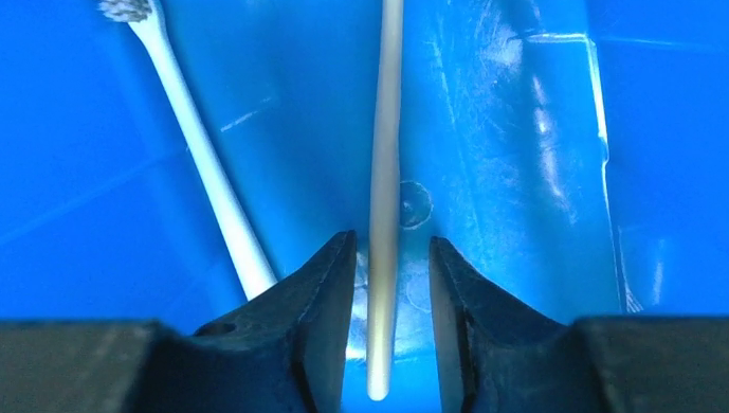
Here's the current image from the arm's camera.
**Do you think the point at (x=616, y=56) or the point at (x=166, y=69) is closer to the camera?**
the point at (x=616, y=56)

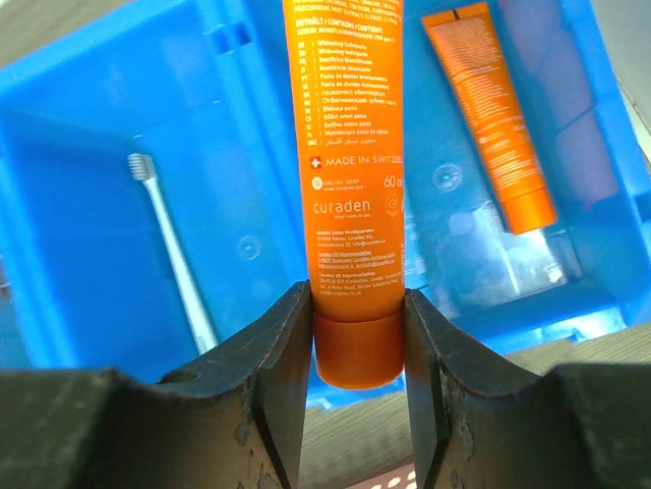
**Do you think the point at (x=46, y=183) or the point at (x=142, y=150) is closer to the camera?**
the point at (x=46, y=183)

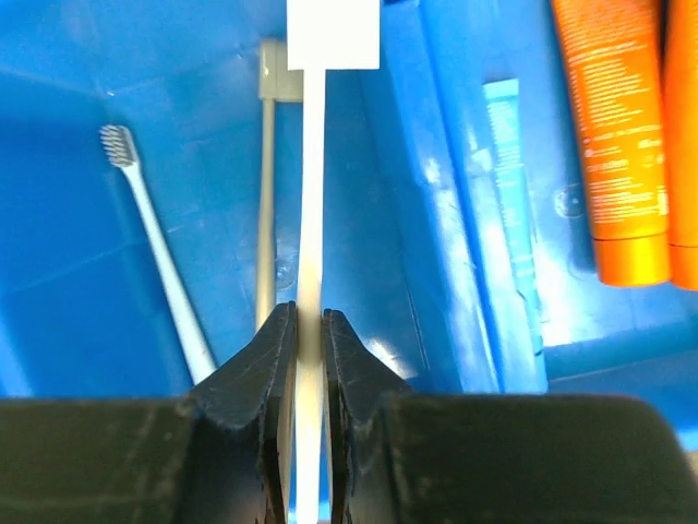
**Do you think the point at (x=19, y=120) or the point at (x=116, y=158) is closer to the camera?**
the point at (x=19, y=120)

